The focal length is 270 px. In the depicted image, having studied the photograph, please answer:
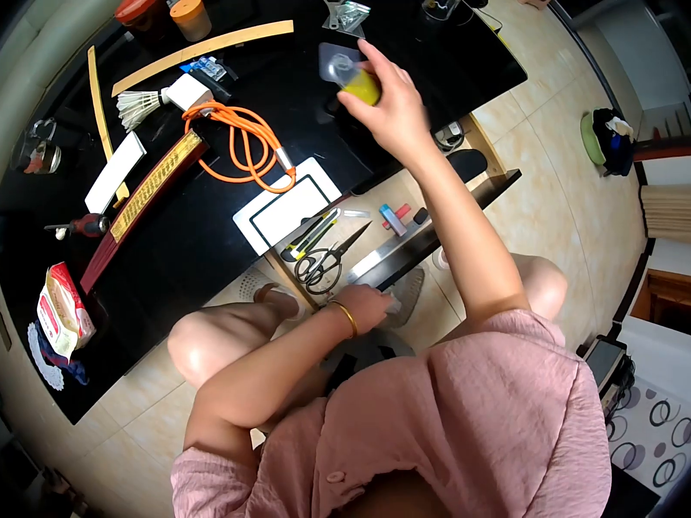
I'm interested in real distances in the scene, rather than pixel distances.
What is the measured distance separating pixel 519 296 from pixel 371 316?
221 millimetres

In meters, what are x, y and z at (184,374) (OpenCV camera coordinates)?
(-0.207, 0.151, 0.274)

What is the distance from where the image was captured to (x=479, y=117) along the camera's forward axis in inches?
31.76

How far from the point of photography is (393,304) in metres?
0.749

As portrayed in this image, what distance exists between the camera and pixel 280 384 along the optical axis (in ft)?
0.944

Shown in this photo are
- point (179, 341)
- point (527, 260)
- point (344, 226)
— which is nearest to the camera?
point (179, 341)

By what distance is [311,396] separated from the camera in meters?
0.404

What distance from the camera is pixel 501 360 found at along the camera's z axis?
18.8 centimetres

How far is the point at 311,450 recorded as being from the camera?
8.42 inches

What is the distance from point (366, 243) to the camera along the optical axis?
0.589m

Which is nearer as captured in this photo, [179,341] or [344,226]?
[179,341]

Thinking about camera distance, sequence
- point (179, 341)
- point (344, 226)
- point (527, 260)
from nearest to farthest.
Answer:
1. point (179, 341)
2. point (527, 260)
3. point (344, 226)

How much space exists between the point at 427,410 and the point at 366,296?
22.6 cm

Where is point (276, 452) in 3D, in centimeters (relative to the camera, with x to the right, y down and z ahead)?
(-6.9, 19.4, 20.7)

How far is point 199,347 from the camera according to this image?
276 millimetres

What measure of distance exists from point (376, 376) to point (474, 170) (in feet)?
1.766

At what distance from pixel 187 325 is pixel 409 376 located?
10.72 inches

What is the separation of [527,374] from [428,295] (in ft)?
2.200

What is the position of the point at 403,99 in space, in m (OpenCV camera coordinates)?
(0.061, -0.169, 0.240)

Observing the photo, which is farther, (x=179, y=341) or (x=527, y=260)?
(x=527, y=260)

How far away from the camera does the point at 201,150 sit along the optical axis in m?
0.285

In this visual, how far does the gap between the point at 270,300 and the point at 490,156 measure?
67.4 cm
